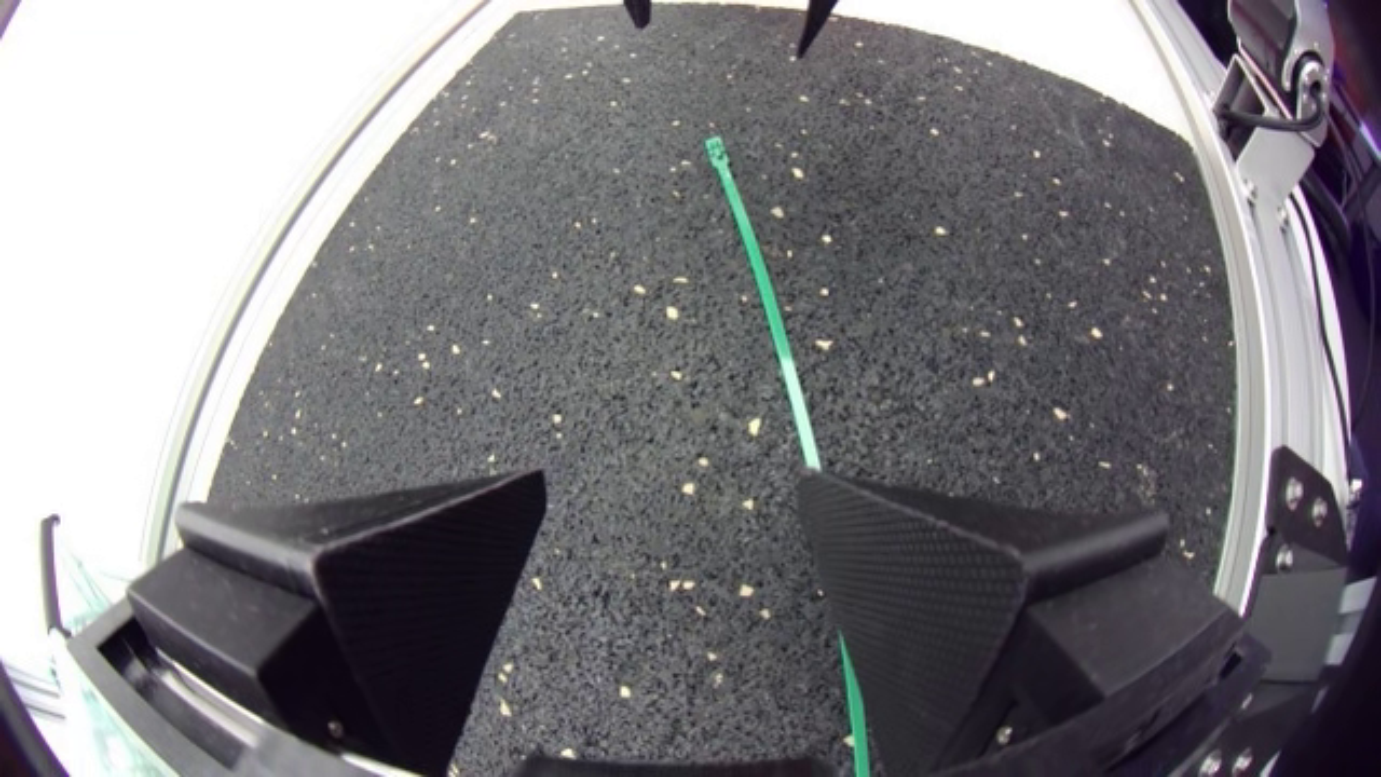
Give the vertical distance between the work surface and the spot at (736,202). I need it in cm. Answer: 0.0 cm
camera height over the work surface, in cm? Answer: 17.4 cm
